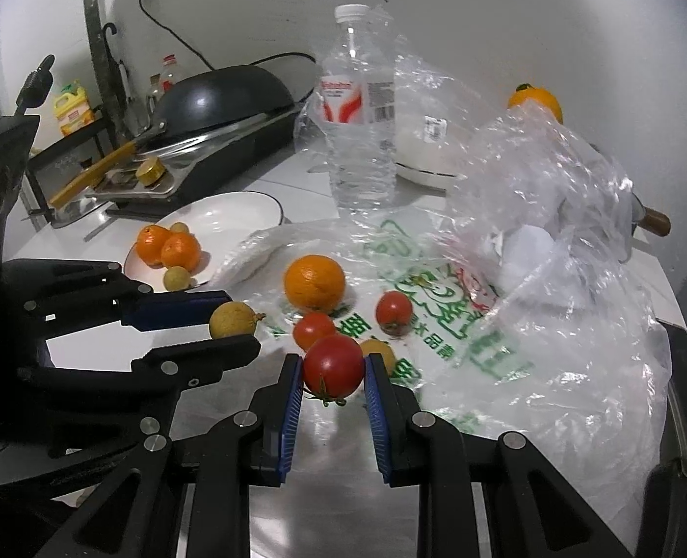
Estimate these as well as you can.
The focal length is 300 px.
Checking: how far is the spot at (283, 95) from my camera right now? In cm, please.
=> 49.0 cm
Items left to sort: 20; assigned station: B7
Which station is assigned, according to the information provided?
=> The assigned station is B7.
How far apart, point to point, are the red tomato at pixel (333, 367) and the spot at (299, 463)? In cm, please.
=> 8.0 cm
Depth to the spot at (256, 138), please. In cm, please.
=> 43.9 cm
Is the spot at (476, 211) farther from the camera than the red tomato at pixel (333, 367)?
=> yes
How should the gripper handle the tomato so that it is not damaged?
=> It should hold the tomato with light, even pressure, as its skin and flesh can easily be bruised or split.
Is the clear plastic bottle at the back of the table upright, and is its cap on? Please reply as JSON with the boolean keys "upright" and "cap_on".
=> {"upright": true, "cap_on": true}
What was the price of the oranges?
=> The photo cannot show that.
